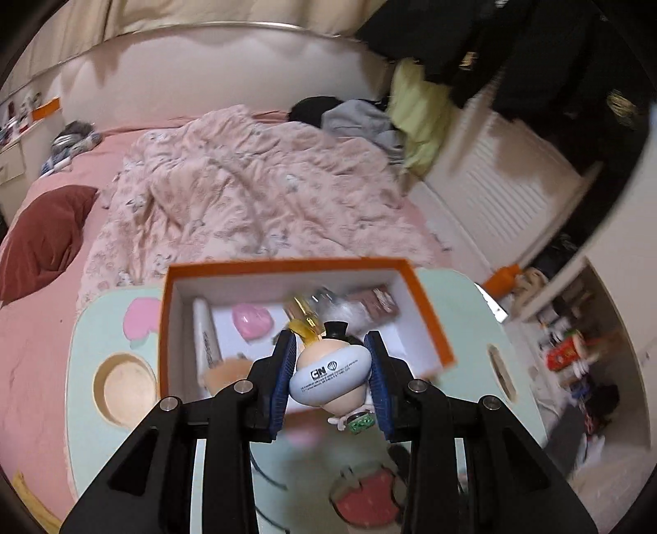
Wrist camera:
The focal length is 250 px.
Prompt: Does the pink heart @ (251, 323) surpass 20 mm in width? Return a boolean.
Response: true

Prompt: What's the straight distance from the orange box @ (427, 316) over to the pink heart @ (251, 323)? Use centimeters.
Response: My estimate is 17.4 cm.

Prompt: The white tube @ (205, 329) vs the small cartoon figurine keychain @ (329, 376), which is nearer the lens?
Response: That's the small cartoon figurine keychain.

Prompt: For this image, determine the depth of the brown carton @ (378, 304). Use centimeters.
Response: Approximately 27.7 cm.

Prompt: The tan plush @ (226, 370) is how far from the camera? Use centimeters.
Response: Depth: 18.7 cm.

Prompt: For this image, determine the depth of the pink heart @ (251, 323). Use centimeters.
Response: Roughly 23.8 cm.

